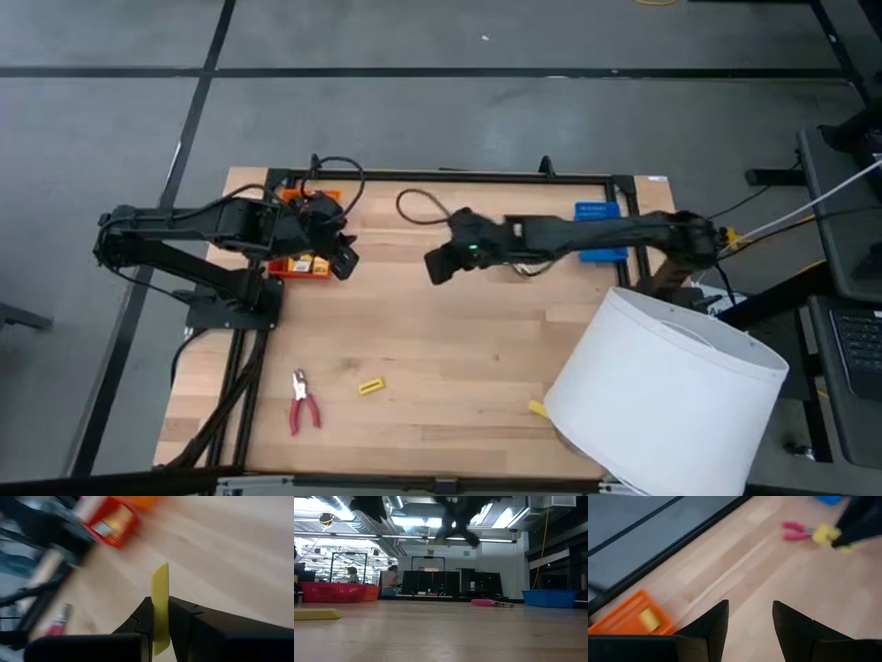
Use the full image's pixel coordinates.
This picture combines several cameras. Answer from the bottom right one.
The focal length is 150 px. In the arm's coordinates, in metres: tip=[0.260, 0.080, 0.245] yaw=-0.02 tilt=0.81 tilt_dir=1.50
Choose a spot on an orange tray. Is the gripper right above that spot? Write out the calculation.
Orange tray: pixel (624, 618)
Going straight down, the gripper lands at: (735, 638)
Gap right in the picture ≈ -0.250 m
Gap up in the picture ≈ 0.039 m
Picture right, in the arm's axes = (cos(yaw), sin(yaw)) = (cos(-0.02), sin(-0.02)) = (1.000, -0.020)
Picture up, in the arm's axes = (-sin(yaw), cos(yaw)) = (0.020, 1.000)
Move = gap right × picture right + gap up × picture up = -0.250 × (1.000, -0.020) + 0.039 × (0.020, 1.000) = (-0.249, 0.044) m
Goal = tip + move = (0.260, 0.080) + (-0.249, 0.044) = (0.011, 0.124) m
Distance to move = √((-0.249)² + 0.044²) = 0.253 m
Lined up (within 0.02 m)? 0.253 ≥ 0.02, so no
